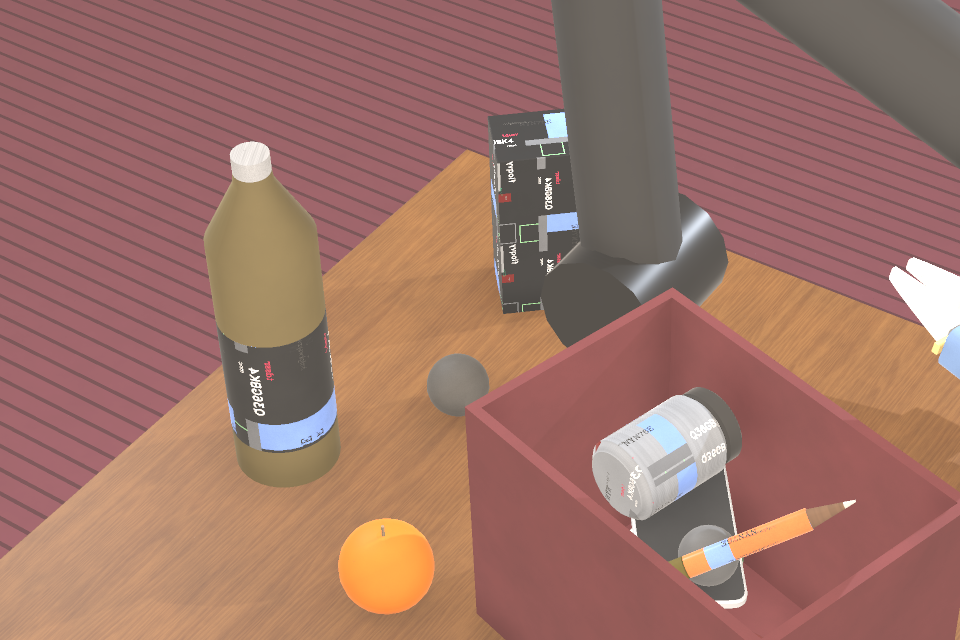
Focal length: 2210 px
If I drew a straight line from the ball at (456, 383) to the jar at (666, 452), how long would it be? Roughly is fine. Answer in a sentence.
Measured in 3D, the distance from the ball at (456, 383) to the jar at (666, 452) is 0.3 metres.
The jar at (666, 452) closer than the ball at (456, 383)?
yes
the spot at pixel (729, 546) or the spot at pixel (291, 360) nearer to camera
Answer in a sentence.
Comparing the spot at pixel (729, 546) and the spot at pixel (291, 360), the smaller distance from the camera belongs to the spot at pixel (729, 546).
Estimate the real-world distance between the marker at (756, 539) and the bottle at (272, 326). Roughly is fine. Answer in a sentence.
The bottle at (272, 326) lies at a distance from the marker at (756, 539) of about 0.4 metres.
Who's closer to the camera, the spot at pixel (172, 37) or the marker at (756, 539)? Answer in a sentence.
Comparing how far the spot at pixel (172, 37) and the marker at (756, 539) are from the camera, the nearer is the marker at (756, 539).
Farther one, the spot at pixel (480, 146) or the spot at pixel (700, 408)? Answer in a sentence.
Comparing how far the spot at pixel (480, 146) and the spot at pixel (700, 408) are from the camera, the farther is the spot at pixel (480, 146).
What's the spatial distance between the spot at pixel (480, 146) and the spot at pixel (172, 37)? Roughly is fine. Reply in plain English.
Straight-line distance, the spot at pixel (480, 146) to the spot at pixel (172, 37): 0.6 metres.
